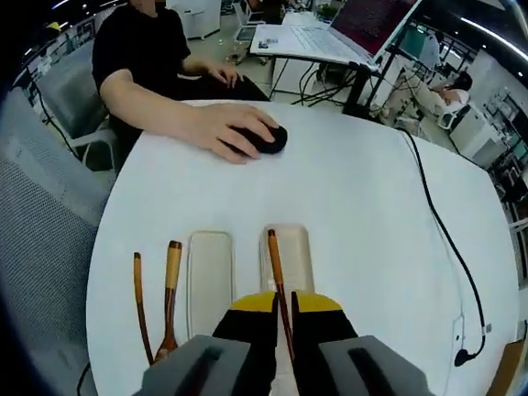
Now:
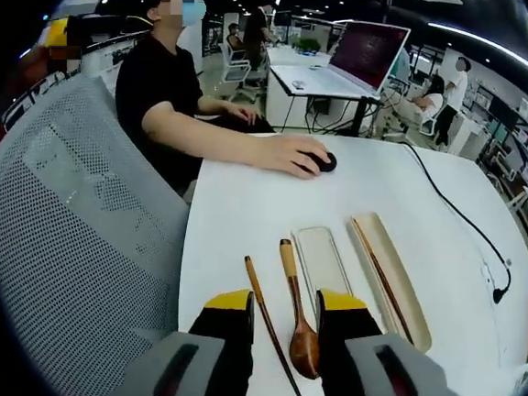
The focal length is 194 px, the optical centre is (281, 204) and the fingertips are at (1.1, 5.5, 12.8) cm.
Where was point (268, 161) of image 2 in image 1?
[197, 137]
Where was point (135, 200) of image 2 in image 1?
[41, 191]
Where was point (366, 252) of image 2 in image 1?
[271, 278]
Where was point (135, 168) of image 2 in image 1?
[54, 151]
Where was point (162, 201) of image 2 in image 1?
[79, 188]
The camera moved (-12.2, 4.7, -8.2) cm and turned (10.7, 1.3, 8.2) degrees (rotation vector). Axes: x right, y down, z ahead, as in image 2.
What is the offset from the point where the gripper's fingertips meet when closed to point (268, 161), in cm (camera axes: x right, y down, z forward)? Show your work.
In image 1: (197, 137)
Lens distortion: too large to triangulate
Depth ≈ 35.0 cm
Right of the camera ≈ -2.5 cm
Down from the camera ≈ -7.9 cm
From the fingertips = (right, down, depth) - fingertips = (-2.5, -7.9, 35.0) - (1.1, 5.5, 12.8) = (-3.6, -13.4, 22.2) cm
Is that point where the fingertips would close? no
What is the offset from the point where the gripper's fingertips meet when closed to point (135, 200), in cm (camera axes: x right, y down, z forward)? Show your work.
In image 1: (41, 191)
Lens distortion: too large to triangulate
Depth ≈ 19.5 cm
Right of the camera ≈ -18.7 cm
Down from the camera ≈ -0.6 cm
From the fingertips = (right, down, depth) - fingertips = (-18.7, -0.6, 19.5) - (1.1, 5.5, 12.8) = (-19.8, -6.1, 6.7) cm
Is that point where the fingertips would close? no
